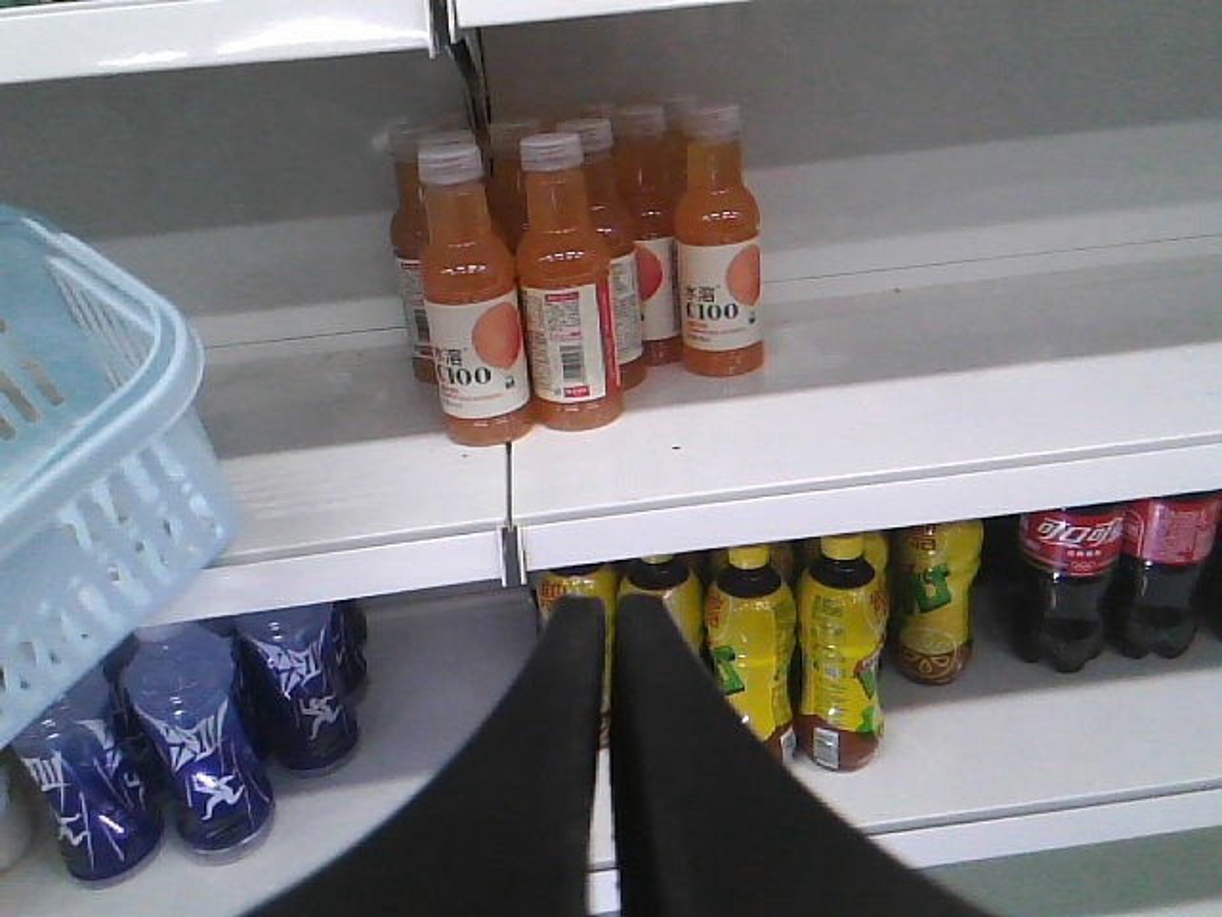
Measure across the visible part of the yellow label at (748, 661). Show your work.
Physical size ≈ 5.5 cm
Opposite edges: (715, 661), (789, 661)
Apparent size = 789 - 715 = 74 px
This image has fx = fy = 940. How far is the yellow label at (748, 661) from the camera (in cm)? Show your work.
Depth = focal length × physical size / apparent size = 940 × 5.5 / 74 = 69.9 cm
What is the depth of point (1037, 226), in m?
0.871
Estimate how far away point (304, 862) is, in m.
0.718
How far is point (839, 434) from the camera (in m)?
0.628
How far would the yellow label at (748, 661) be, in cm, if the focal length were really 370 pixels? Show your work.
Depth = focal length × physical size / apparent size = 370 × 5.5 / 74 = 27.5 cm
